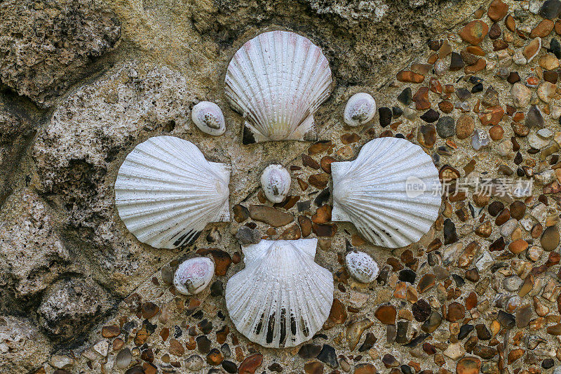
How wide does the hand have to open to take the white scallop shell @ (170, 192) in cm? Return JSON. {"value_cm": 11.7}
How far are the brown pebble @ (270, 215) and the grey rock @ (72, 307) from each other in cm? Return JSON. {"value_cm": 22.4}
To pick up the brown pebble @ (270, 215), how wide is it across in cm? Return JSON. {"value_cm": 4.8}
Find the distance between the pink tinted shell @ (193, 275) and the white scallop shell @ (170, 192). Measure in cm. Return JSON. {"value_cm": 8.8}
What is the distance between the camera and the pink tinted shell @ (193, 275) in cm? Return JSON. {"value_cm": 71.4}
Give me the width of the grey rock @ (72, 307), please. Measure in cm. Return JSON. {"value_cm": 7.4}
